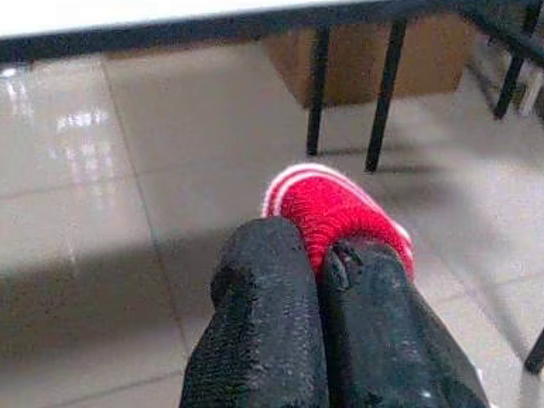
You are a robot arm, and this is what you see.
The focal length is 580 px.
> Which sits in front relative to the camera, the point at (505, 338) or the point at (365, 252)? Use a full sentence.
Of the point at (365, 252) and the point at (505, 338), the one nearer the lens is the point at (365, 252).
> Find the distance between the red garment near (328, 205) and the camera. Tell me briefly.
The depth of the red garment near (328, 205) is 9.1 cm.
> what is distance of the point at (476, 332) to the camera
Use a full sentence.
The camera sees the point at (476, 332) at a depth of 105.5 cm.
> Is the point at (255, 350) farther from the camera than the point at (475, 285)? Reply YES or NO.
NO
